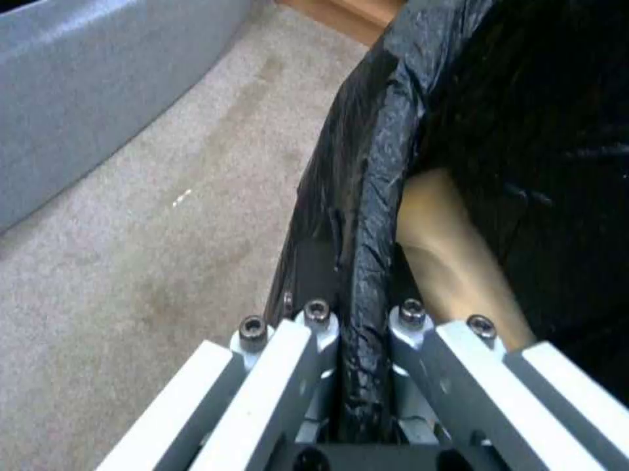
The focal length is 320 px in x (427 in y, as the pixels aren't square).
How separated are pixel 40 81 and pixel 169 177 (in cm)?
18.4

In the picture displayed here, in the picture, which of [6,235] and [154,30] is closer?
[6,235]

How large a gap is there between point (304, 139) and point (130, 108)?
1.000 feet

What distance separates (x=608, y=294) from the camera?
0.667 feet

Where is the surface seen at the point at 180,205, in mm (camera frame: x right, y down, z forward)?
(-211, -36, 504)

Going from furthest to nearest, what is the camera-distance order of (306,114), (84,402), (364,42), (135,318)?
(364,42) > (306,114) > (135,318) > (84,402)

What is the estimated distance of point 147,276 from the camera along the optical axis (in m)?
0.44

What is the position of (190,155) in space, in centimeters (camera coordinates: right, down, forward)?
(-21.5, -10.5, 55.6)

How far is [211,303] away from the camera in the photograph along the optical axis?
44.3 cm

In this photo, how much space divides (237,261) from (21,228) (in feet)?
0.96

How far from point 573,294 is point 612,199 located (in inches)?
2.13

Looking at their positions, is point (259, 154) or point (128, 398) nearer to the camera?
point (128, 398)

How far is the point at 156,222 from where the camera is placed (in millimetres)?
482

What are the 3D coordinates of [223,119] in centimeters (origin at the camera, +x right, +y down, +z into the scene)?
(-17.3, -16.8, 61.4)

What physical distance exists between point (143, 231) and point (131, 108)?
161 mm

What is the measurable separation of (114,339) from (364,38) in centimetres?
77.6

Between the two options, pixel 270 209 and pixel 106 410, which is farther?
pixel 270 209

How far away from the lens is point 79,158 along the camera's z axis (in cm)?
46.5

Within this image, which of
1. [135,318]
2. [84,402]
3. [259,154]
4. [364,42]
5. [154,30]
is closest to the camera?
[84,402]

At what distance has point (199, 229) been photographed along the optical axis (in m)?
0.49

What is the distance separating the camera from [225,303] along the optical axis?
0.45 meters

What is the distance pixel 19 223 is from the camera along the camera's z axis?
1.420 feet

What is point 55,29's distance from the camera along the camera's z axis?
376 mm
